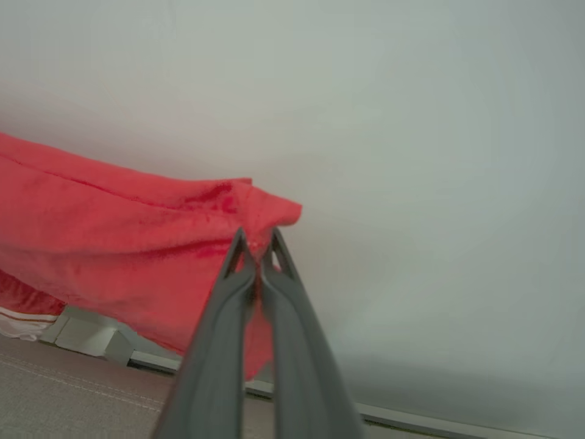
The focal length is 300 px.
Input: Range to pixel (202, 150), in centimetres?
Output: Pixel (202, 150) sits about 18.8 centimetres away.
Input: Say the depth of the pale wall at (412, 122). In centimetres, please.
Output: I'd say 16.8 centimetres.
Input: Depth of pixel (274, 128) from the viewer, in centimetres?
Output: 17.5 centimetres, roughly.
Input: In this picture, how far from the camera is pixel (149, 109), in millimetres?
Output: The depth is 173 millimetres.
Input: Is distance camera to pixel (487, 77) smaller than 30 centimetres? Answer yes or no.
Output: Yes.
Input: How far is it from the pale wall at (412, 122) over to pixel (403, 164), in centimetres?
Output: Somewhere around 2.5 centimetres.
